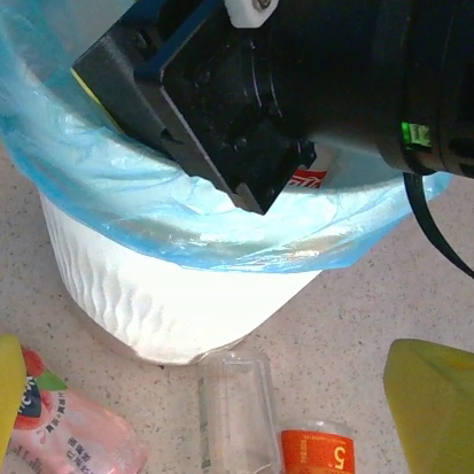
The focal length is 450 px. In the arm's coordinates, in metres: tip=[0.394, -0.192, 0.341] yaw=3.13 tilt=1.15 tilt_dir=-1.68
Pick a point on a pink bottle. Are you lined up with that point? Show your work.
Pink bottle: at (64, 434)
Spot straight below the gripper: below the picture
Gap right in the picture ≈ -0.037 m
Gap up in the picture ≈ 0.030 m
Picture right, in the arm's axes = (cos(yaw), sin(yaw)) = (cos(3.13), sin(3.13)) = (-1.000, 0.012)
Picture up, in the arm's axes = (-sin(yaw), cos(yaw)) = (-0.012, -1.000)
Move = gap right × picture right + gap up × picture up = -0.037 × (-1.000, 0.012) + 0.030 × (-0.012, -1.000) = (0.037, -0.030) m
New position = tip + move = (0.394, -0.192) + (0.037, -0.030) = (0.431, -0.222) m
Length of the move = √(0.037² + (-0.030)²) = 0.048 m
Lined up (within 0.02 m)? 0.048 ≥ 0.02, so no
